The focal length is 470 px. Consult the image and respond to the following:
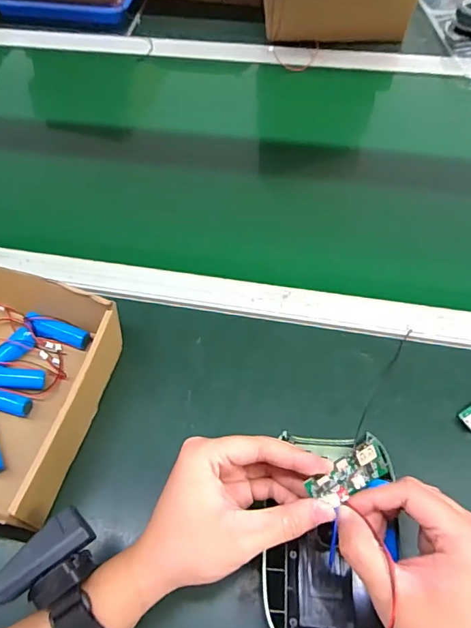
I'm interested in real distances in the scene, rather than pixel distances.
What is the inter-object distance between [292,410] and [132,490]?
16.3 centimetres

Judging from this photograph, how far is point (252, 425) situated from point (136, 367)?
4.99 inches

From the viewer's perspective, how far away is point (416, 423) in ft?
1.409

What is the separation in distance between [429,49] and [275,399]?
616mm

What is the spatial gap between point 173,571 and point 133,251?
897 millimetres

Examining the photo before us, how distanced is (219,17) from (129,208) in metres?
0.380

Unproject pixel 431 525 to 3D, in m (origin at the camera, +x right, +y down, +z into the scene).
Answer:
(0.116, 0.127, 0.275)

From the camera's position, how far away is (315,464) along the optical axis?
0.949ft

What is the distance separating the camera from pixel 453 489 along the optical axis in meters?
0.397

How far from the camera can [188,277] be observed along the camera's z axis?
529mm

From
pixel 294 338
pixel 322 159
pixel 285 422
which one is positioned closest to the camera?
pixel 285 422

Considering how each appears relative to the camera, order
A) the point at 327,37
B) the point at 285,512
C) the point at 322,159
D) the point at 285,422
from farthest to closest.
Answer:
the point at 322,159
the point at 327,37
the point at 285,422
the point at 285,512

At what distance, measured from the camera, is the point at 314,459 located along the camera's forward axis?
0.289 m

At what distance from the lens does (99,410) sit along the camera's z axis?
421mm

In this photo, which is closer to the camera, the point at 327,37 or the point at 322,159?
the point at 327,37

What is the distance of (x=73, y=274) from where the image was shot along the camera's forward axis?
1.660ft

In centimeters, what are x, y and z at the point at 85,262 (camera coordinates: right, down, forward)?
(-17.4, -5.7, 53.9)

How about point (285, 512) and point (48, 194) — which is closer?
point (285, 512)

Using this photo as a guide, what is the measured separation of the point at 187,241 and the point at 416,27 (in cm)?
58.3

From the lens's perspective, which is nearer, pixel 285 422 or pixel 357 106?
pixel 285 422

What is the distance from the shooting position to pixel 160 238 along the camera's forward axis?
112.3 cm

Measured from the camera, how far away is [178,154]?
1.076 m

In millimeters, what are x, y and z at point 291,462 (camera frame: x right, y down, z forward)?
(35, 95, 290)
